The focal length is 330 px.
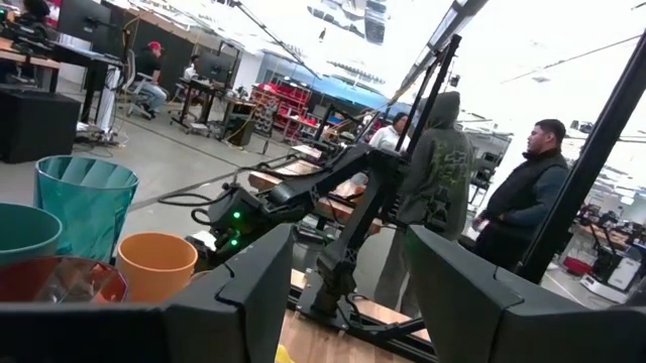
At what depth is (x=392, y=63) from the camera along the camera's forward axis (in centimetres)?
528.0

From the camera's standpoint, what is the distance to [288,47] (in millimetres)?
5398

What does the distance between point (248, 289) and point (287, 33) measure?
593.4 cm

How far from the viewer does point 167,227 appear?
2.708 meters

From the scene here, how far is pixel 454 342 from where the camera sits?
0.074 m

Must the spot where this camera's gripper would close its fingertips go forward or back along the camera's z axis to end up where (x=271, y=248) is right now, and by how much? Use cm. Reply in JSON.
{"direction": "back", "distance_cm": 2.5}

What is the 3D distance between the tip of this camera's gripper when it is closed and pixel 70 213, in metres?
0.325

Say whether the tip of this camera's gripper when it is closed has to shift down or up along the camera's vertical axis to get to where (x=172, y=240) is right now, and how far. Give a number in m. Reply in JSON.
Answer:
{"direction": "down", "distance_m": 0.048}

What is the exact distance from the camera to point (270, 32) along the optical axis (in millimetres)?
5355

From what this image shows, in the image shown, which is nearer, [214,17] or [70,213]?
[70,213]

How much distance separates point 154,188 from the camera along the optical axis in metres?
3.330

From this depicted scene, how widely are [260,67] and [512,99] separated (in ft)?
13.122

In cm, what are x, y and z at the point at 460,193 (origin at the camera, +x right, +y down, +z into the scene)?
(72.2, 4.9, 173.3)

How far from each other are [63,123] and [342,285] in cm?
349.1

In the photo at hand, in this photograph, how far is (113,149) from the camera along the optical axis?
12.931 feet

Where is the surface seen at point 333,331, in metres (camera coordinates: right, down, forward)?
(0.019, 0.333, 0.735)

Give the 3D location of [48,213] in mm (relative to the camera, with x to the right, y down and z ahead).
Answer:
(-256, 27, 299)

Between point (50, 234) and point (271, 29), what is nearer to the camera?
point (50, 234)

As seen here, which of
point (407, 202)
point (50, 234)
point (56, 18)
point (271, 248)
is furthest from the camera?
point (56, 18)

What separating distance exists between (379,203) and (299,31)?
212.03 inches

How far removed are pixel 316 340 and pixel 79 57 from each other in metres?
4.245

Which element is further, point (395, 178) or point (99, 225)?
point (395, 178)

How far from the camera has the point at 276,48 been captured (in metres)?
5.497

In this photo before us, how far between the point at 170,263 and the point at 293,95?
18.113ft

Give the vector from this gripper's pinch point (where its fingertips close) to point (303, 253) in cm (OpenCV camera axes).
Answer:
(-19.7, 58.0, 269.6)

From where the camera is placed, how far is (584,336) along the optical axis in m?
0.041

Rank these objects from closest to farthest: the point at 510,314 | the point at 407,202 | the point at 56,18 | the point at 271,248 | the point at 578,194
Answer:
the point at 510,314 < the point at 271,248 < the point at 578,194 < the point at 407,202 < the point at 56,18
